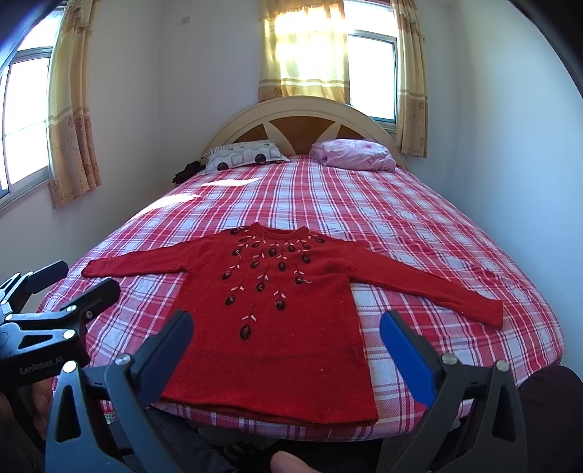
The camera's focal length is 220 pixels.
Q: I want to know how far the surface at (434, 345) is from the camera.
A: Roughly 29.0 centimetres.
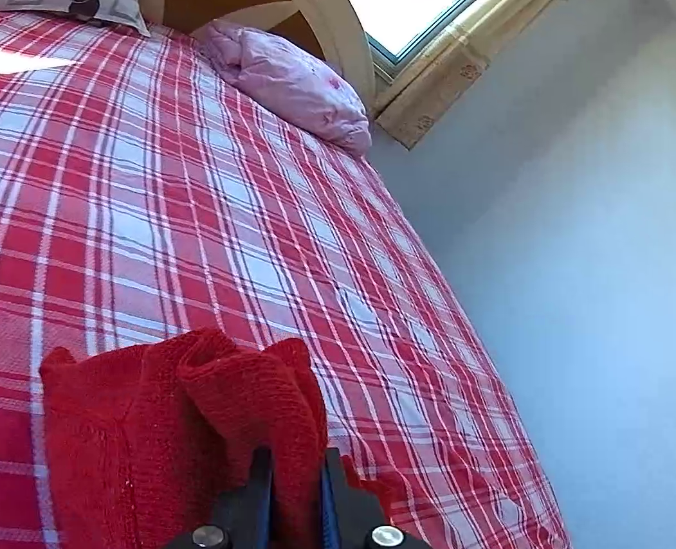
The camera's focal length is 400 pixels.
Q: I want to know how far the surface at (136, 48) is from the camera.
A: Roughly 74.4 centimetres.
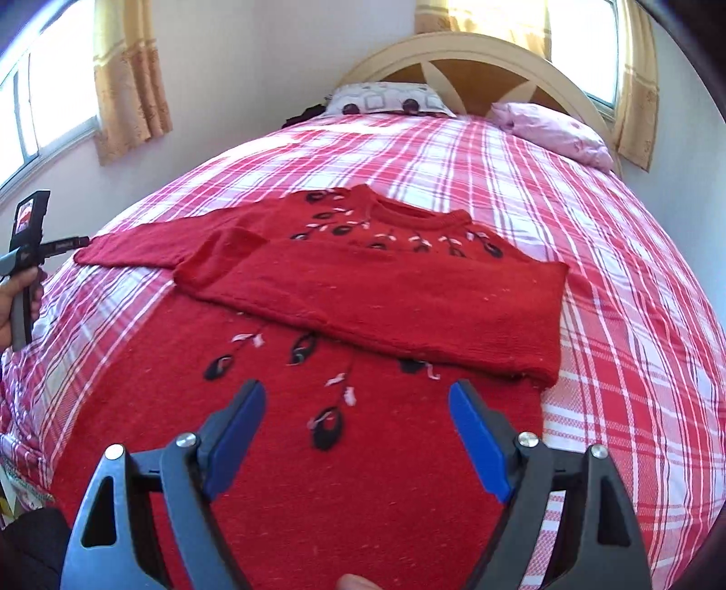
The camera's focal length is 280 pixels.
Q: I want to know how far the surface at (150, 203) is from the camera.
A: Roughly 48.3 centimetres.
